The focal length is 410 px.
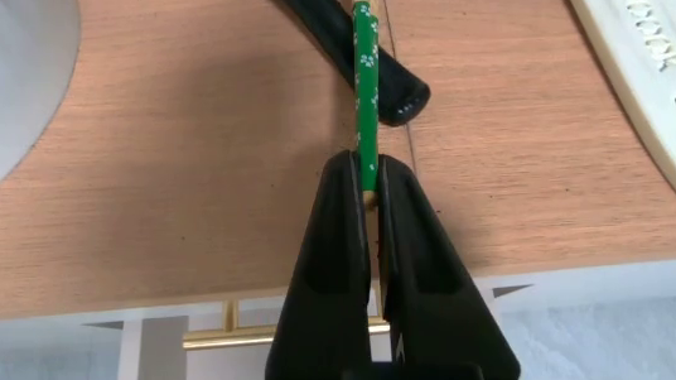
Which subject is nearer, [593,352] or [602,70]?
[602,70]

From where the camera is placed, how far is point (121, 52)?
7.08 inches

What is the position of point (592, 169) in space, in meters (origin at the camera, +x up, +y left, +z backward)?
(0.009, -0.111, -0.180)

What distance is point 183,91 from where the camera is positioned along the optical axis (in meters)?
0.18

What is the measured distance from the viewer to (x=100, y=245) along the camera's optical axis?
15.4cm

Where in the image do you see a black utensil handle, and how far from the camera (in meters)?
(312, 15), 0.177 meters

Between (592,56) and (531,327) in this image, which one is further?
(531,327)

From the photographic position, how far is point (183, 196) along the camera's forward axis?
16.2 cm

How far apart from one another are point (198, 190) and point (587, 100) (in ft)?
0.58

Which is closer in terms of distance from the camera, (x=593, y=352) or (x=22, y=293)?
(x=22, y=293)

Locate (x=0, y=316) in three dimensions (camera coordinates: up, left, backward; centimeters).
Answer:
(-4.5, 11.9, -14.6)

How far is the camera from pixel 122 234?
155 mm

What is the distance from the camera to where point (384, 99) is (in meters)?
0.17

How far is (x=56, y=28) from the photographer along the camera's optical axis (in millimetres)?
156

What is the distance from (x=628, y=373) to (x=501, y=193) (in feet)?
3.15

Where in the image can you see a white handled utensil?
(653, 72)

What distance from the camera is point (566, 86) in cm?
19.3

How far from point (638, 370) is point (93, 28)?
110.8 cm

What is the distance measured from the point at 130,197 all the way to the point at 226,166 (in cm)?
3.8
